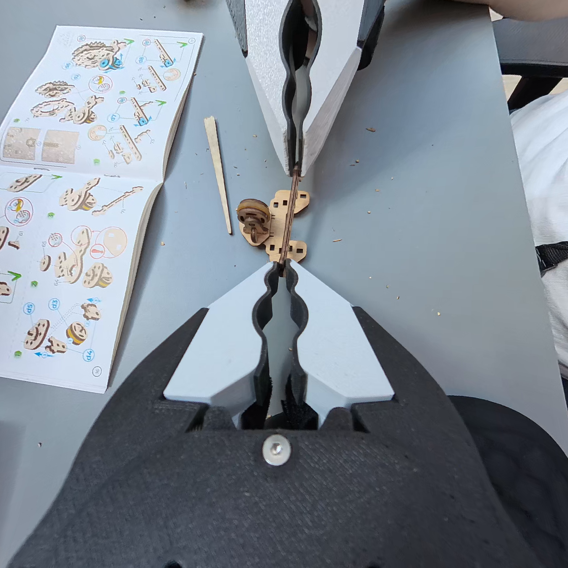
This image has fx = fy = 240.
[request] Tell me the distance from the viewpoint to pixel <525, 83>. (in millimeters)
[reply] 386 mm
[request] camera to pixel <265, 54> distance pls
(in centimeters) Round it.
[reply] 13 cm
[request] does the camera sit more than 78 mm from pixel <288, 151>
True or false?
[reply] True
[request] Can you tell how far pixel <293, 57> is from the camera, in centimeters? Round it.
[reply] 15 cm
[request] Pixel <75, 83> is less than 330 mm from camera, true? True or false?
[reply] True
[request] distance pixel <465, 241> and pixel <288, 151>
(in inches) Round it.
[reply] 5 in
